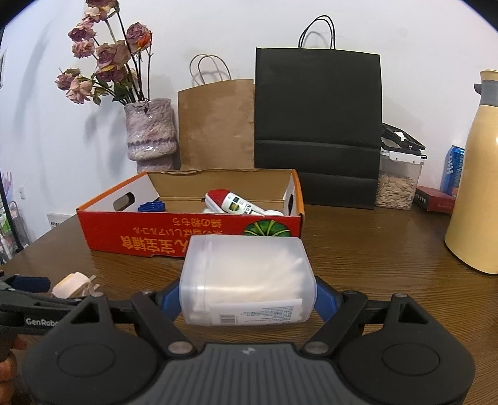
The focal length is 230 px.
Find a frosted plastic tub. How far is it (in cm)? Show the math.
Pixel: (234, 280)
Edge pixels: (180, 280), (315, 280)
Apparent size = 315 − 180 = 135 px
Real size ≈ 7.5 cm
Distance = focal length × real size / apparent size = 230 × 7.5 / 135 = 12.8 cm
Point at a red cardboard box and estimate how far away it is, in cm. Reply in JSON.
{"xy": [113, 224], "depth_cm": 27.5}
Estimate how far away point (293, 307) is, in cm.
12.0
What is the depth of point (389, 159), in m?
0.386
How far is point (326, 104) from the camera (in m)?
0.378
